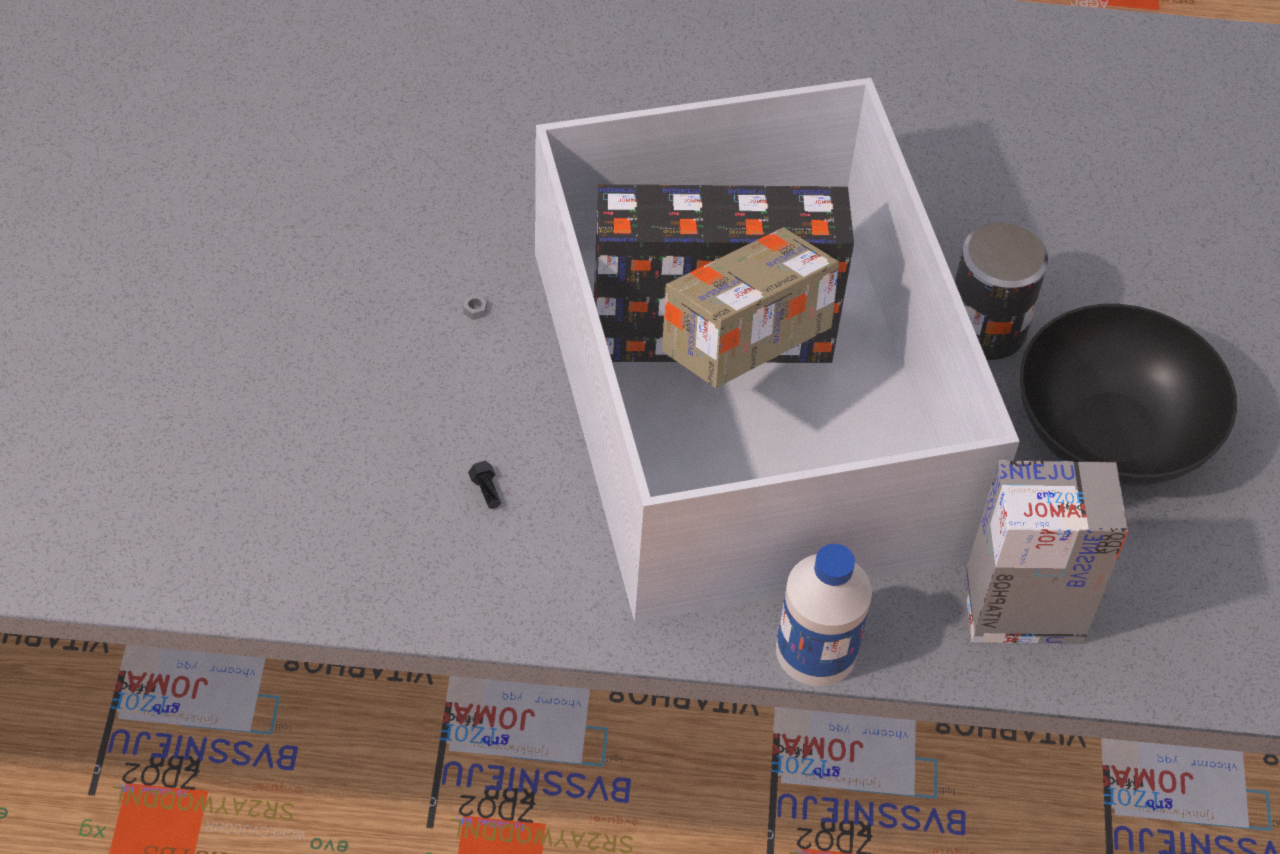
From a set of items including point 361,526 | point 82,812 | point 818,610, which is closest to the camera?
point 818,610

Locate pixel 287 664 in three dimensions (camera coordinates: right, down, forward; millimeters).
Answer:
(-404, 272, 2546)

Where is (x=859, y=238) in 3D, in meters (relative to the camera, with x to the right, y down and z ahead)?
(0.202, -0.173, 2.043)

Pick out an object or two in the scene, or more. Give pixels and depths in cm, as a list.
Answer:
- nut (475, 302): 199.5 cm

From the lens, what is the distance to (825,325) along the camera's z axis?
1.845 meters

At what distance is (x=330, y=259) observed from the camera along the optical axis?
6.638 ft

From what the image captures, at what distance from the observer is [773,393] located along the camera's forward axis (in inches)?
76.82

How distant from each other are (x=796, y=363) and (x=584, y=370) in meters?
0.219

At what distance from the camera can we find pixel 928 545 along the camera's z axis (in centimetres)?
182.2

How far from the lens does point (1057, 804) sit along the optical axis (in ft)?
8.145

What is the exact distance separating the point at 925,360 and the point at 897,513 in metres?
0.189

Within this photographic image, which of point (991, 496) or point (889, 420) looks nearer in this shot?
point (991, 496)

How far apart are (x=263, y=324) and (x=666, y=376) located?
36.2cm

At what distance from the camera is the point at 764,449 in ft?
6.284

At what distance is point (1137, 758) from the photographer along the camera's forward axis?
252.1 cm

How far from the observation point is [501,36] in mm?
2200

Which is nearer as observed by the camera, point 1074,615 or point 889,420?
point 1074,615

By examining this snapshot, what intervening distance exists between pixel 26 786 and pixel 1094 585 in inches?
50.17
